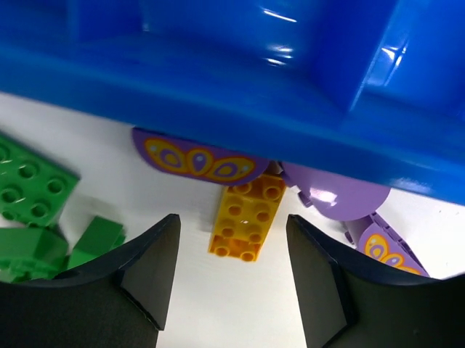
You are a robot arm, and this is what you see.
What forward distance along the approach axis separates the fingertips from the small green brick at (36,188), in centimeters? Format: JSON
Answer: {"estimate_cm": 1.9}
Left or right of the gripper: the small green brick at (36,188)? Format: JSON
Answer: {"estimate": "left"}
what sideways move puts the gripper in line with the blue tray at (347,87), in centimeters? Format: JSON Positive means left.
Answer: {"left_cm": -3.7}
